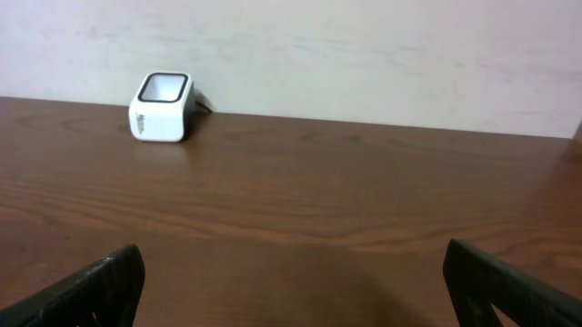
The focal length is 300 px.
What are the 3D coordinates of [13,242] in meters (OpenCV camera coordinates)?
(-0.284, 0.083, 0.302)

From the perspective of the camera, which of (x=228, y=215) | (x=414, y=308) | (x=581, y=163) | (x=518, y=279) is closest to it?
(x=518, y=279)

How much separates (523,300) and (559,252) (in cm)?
35.9

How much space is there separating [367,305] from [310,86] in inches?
16.05

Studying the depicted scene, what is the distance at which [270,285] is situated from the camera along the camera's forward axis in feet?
0.890

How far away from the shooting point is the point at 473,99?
0.552m

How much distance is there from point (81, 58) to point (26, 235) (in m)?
0.398

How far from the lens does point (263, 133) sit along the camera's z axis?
1.765 feet

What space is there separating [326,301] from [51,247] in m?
0.280

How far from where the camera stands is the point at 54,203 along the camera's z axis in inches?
13.96

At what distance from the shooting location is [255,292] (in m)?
0.264

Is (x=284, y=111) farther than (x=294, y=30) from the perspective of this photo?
Yes

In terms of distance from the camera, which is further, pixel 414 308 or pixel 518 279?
pixel 414 308

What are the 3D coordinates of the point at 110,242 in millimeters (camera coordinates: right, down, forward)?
(-186, 84, 306)

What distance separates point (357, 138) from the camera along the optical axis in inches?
21.07

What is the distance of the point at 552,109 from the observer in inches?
21.72

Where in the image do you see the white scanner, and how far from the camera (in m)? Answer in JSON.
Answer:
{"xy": [163, 107], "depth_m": 0.465}

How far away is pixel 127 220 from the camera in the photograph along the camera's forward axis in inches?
13.20
